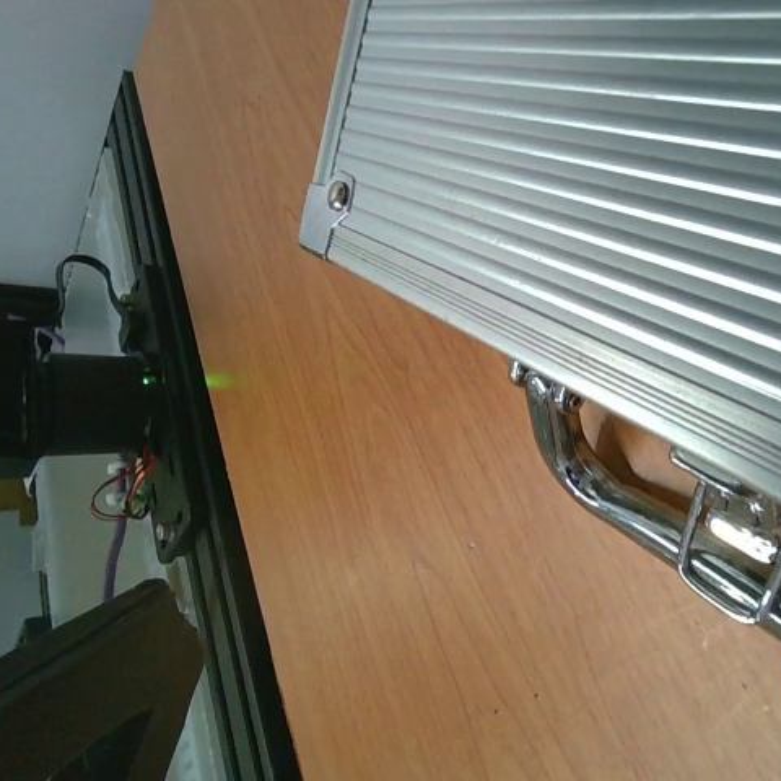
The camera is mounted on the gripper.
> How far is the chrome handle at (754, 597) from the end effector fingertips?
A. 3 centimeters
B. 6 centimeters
B
